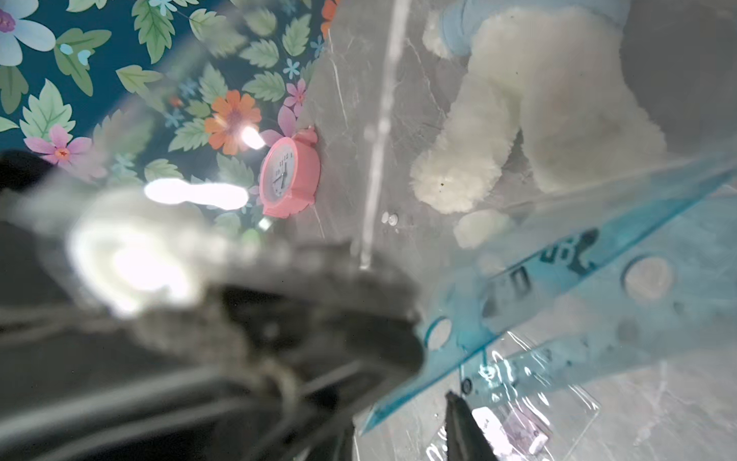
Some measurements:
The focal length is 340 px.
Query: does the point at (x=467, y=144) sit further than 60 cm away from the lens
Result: No.
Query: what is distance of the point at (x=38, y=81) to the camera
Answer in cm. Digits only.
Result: 45.4
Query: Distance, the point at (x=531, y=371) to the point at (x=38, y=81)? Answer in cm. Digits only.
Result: 64.1
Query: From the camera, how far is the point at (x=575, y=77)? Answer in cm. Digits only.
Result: 20.8
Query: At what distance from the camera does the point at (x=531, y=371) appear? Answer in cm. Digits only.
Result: 27.1
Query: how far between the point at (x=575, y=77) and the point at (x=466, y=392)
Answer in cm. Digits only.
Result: 25.0
